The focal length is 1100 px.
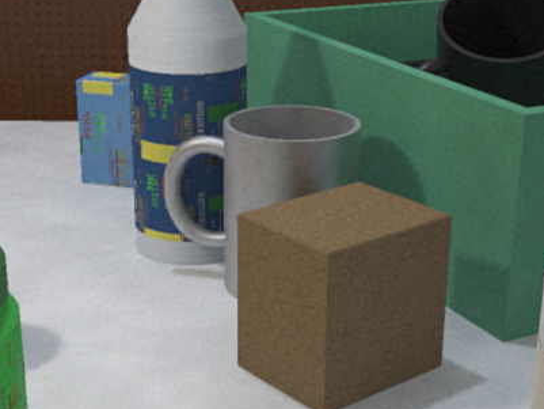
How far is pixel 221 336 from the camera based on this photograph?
565 mm

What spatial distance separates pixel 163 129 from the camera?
0.628m

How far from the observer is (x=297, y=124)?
634 mm

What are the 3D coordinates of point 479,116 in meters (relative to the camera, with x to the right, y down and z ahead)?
(0.104, -0.044, 0.552)

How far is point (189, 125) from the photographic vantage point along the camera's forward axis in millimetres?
625

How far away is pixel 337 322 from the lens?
0.477 metres

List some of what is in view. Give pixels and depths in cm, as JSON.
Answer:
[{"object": "bottle", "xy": [182, 90], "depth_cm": 61.8}, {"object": "box", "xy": [341, 294], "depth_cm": 47.4}]

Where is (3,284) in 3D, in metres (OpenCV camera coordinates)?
(-0.081, 0.024, 0.335)

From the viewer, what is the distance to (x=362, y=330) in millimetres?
490

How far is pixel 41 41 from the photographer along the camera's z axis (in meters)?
1.027

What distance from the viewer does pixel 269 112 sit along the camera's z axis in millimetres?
630
